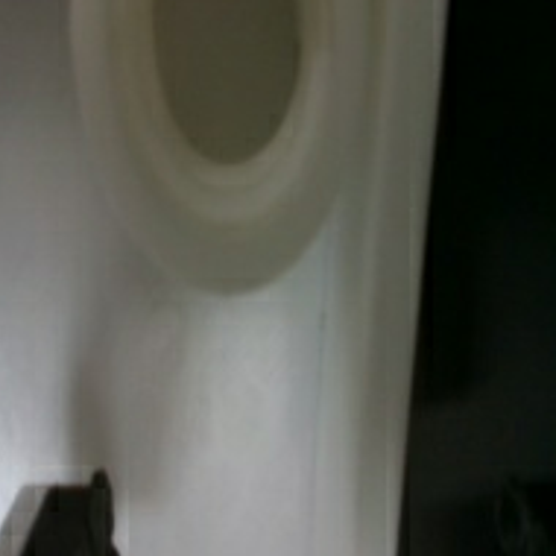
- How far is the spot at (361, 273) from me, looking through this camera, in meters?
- about 0.090 m
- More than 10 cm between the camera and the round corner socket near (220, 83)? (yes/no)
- no
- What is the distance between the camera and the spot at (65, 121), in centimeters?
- about 7.9 cm
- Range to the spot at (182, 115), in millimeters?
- about 81 mm
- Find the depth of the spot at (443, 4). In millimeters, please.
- about 82 mm
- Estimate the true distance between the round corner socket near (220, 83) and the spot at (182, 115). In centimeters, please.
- about 0.7 cm
